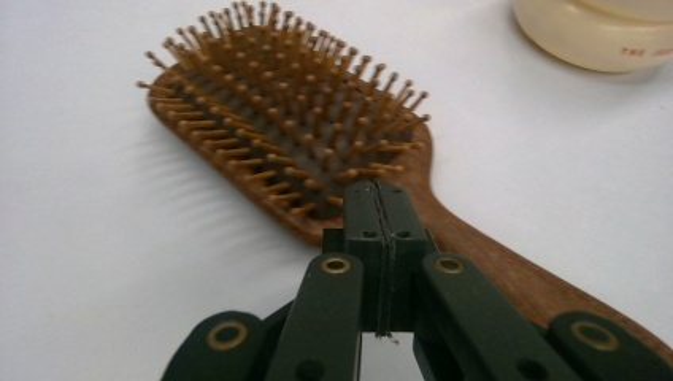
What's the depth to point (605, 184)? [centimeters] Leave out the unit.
16.4

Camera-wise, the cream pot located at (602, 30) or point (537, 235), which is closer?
point (537, 235)

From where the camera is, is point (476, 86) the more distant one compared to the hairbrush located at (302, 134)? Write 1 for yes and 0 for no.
1

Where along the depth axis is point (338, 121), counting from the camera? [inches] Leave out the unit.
5.2

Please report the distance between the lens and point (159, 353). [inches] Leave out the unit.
4.8

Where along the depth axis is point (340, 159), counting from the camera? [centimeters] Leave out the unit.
12.5

